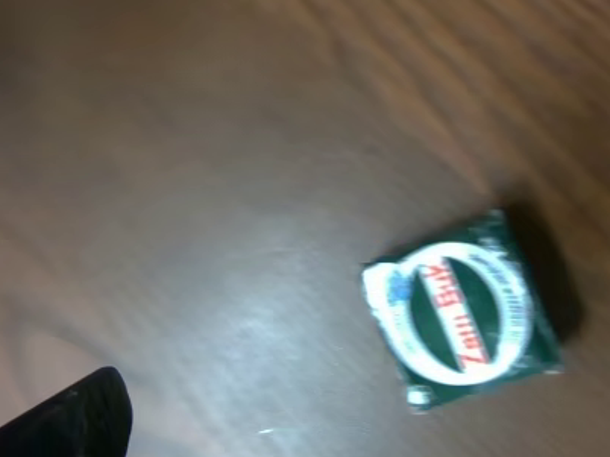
Only counting the approach direction, the dark green shrink-wrapped box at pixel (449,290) is forward of the fingertip plane by 91 mm.
The lateral offset of the dark green shrink-wrapped box from the gripper fingertips is 32 mm to the right.
